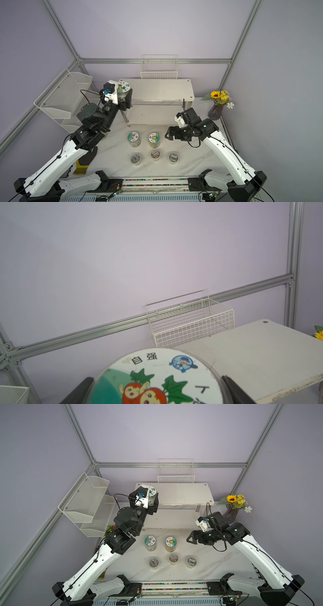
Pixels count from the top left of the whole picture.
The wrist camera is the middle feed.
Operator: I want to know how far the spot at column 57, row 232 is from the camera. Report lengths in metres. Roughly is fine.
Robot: 0.44 m.
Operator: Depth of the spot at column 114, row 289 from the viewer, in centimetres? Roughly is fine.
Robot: 51 cm.
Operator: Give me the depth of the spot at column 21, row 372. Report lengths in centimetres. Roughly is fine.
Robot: 50 cm.
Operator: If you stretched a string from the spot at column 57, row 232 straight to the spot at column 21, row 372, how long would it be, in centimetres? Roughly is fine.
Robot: 48 cm.
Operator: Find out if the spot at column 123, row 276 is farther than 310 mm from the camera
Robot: Yes.
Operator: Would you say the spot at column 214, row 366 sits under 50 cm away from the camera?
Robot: Yes.
